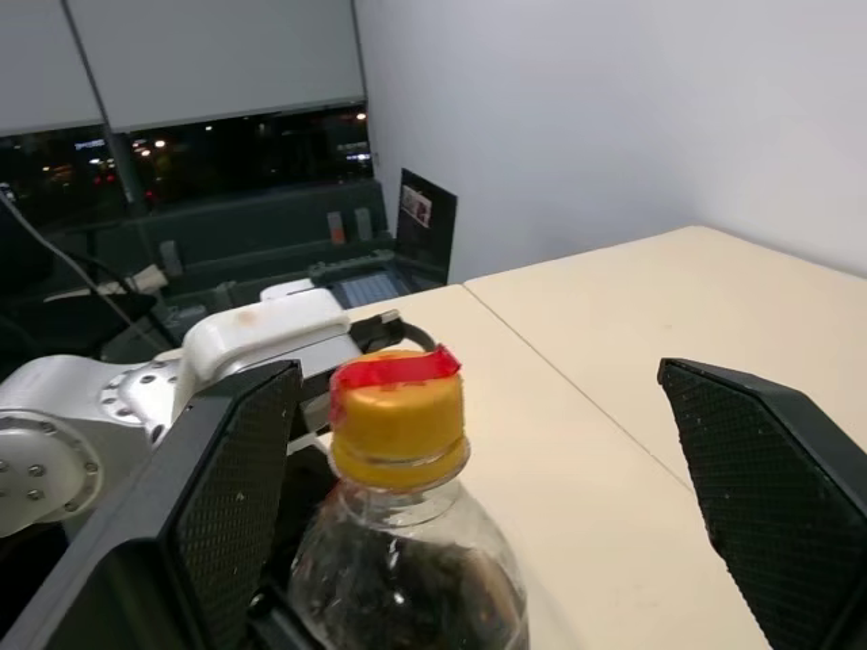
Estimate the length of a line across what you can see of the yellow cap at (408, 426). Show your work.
Real span ≈ 2.7 cm
Opposite edges: (333, 439), (462, 417)
Span in pixels = √((462 − 333)² + (439 − 417)²) = 131 px
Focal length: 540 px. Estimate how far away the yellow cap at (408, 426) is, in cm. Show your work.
Distance from the camera = focal length × real span ÷ span in pixels = 540 × 2.7 ÷ 131 = 11.1 cm
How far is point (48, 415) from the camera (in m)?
0.22
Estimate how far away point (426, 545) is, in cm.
11.6
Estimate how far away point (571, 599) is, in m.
0.29
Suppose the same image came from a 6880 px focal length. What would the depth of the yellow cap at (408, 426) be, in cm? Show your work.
Distance from the camera = focal length × real span ÷ span in pixels = 6880 × 2.7 ÷ 131 = 141.8 cm
